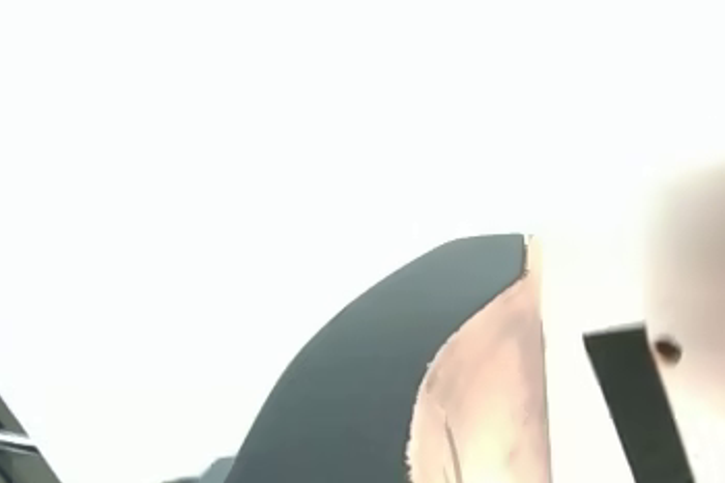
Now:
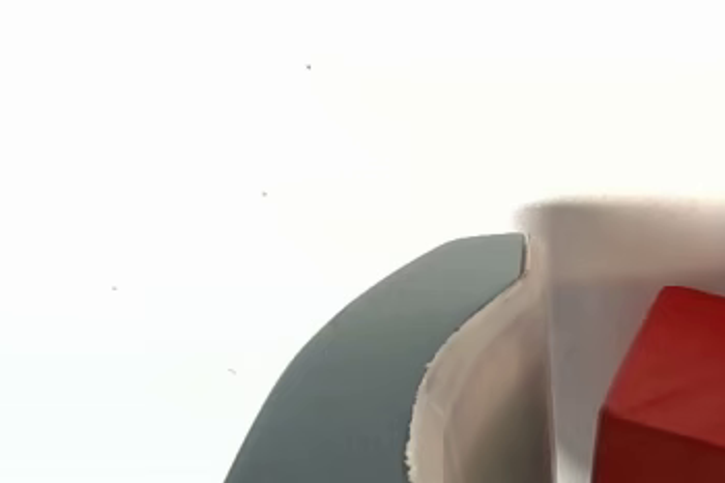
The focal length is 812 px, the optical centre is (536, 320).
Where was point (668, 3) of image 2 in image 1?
out of view
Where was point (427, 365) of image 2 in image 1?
moved
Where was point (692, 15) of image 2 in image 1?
out of view
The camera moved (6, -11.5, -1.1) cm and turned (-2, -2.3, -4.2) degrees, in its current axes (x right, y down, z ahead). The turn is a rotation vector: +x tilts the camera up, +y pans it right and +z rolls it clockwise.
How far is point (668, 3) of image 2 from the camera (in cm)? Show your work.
Match in image 1: out of view, so can't triangulate
Depth by eye ≈ 12.4 cm
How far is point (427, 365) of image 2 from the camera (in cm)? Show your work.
Match in image 1: it moved, so can't triangulate
Depth by eye ≈ 8.9 cm
